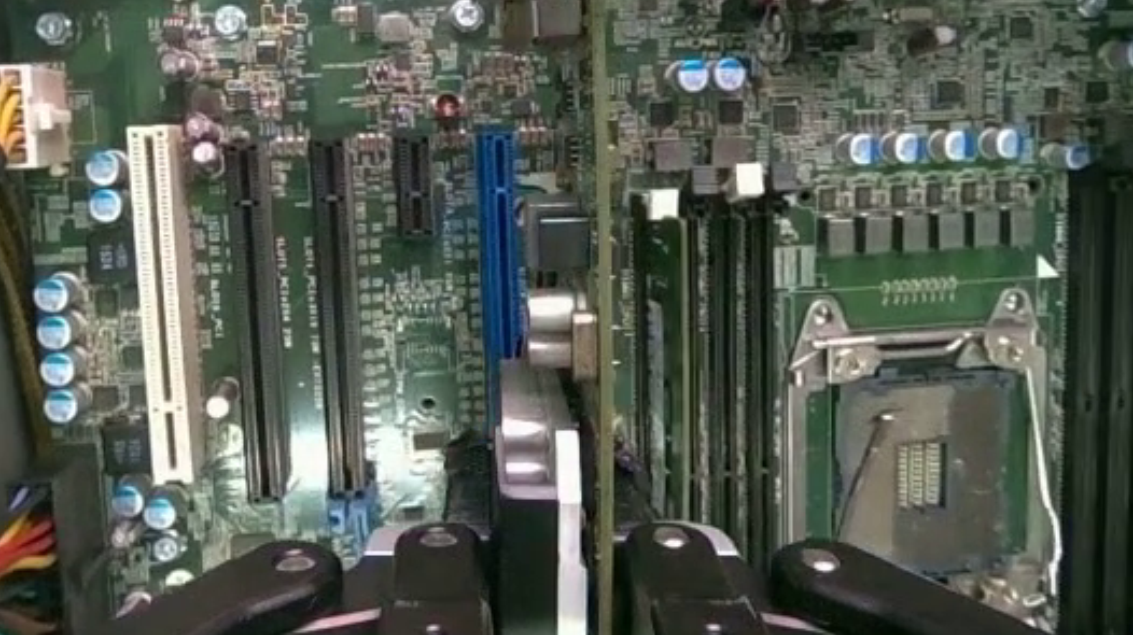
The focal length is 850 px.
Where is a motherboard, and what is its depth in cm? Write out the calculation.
Pixel: (326, 203)
Opposite edges: (33, 233), (1073, 253)
Size in the image = √((1073 - 33)² + (253 - 233)²) = 1040 px
True size ≈ 27.5 cm
Depth = focal length × true size / size in the image = 850 × 27.5 / 1040 = 22.5 cm
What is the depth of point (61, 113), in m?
0.193
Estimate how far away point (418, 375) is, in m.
0.218
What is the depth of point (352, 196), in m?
0.211
